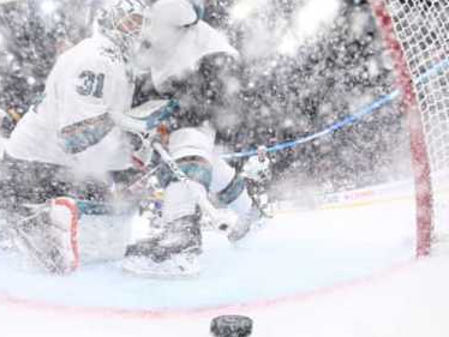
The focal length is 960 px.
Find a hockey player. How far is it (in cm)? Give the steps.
Position in the image: (193, 132)
Edges: (189, 274), (191, 2)
Span in pixels = √((191 − 189)² + (274 − 2)²) = 272 px
Actual span ≈ 124.0 cm
Distance = focal length × actual span ÷ span in pixels = 960 × 124.0 ÷ 272 = 437.6 cm
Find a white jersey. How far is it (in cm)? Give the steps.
Position in the image: (78, 104)
Edges: (48, 162), (113, 43)
Span in pixels = √((113 − 48)² + (162 − 43)²) = 136 px
Actual span ≈ 61.0 cm
Distance = focal length × actual span ÷ span in pixels = 960 × 61.0 ÷ 136 = 430.6 cm
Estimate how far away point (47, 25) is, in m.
4.472
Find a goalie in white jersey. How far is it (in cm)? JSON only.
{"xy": [75, 125], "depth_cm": 429.5}
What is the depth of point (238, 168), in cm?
453.0
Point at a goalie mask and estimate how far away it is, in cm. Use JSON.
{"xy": [121, 20], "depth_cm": 430.3}
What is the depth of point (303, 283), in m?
4.390
